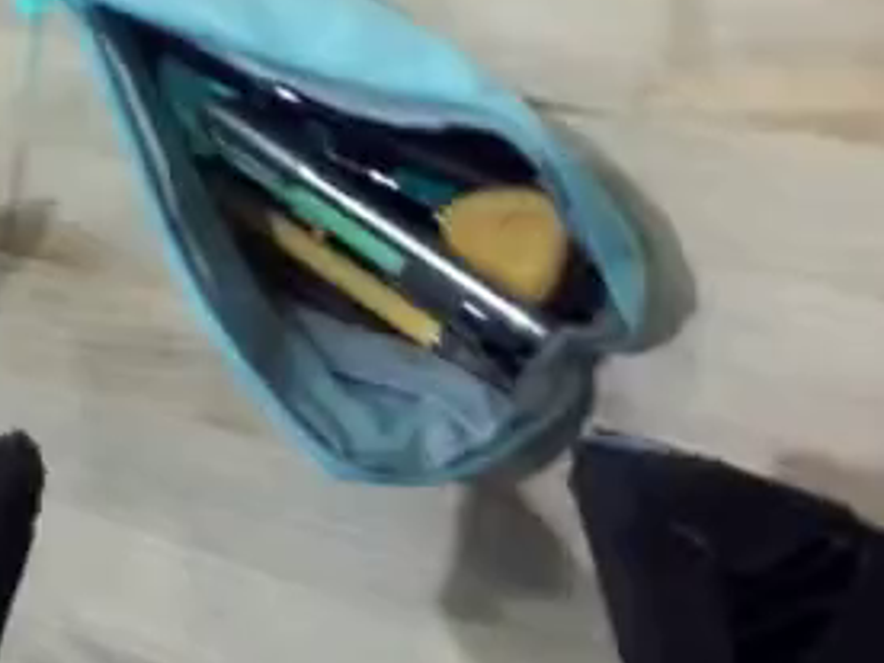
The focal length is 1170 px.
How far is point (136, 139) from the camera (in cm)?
35.9
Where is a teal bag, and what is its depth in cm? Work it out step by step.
Position in the image: (401, 424)
Edges: (196, 305), (460, 53)
Span in the image = √((460 − 196)² + (305 − 53)²) = 365 px
Real span ≈ 10.5 cm
Distance from the camera = focal length × real span ÷ span in the image = 1170 × 10.5 ÷ 365 = 33.7 cm
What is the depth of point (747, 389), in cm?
36.4
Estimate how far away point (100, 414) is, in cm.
46.1
